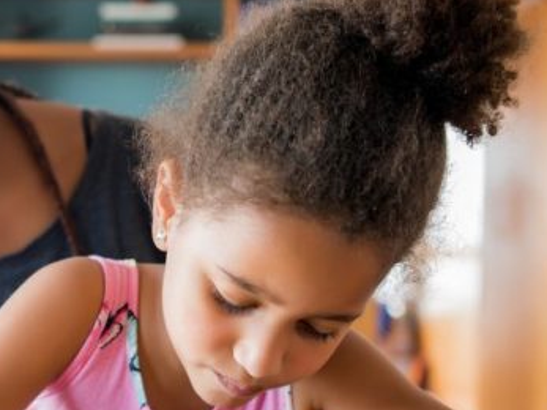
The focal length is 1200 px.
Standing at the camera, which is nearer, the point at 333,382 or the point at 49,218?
the point at 333,382

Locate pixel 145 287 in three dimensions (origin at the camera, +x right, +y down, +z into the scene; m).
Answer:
(-0.12, 0.08, 1.11)

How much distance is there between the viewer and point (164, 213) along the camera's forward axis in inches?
40.6

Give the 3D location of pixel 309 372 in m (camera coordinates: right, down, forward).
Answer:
(0.03, 0.13, 0.94)

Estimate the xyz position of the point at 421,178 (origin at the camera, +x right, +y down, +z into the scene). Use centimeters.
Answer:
(11, -2, 94)

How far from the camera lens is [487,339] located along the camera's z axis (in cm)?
631

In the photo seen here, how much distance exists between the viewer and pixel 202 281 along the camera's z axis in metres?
0.91

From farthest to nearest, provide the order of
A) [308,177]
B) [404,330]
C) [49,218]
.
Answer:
[404,330] > [49,218] > [308,177]

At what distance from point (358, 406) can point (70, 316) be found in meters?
0.26

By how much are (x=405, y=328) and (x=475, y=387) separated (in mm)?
2019

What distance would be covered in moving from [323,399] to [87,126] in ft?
2.13

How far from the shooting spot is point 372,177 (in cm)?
89

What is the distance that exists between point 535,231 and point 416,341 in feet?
9.95

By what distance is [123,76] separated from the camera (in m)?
5.91

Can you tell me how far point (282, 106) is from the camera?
0.89m

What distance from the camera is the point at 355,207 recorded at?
2.92 ft

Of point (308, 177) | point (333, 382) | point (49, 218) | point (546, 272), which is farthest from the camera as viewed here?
point (546, 272)

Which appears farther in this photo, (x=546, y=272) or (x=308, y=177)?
(x=546, y=272)

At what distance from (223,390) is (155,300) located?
0.19 metres

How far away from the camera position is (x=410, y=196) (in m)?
0.93

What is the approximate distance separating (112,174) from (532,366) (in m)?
4.60

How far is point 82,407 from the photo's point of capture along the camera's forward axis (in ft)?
3.60

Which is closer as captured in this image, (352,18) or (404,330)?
(352,18)
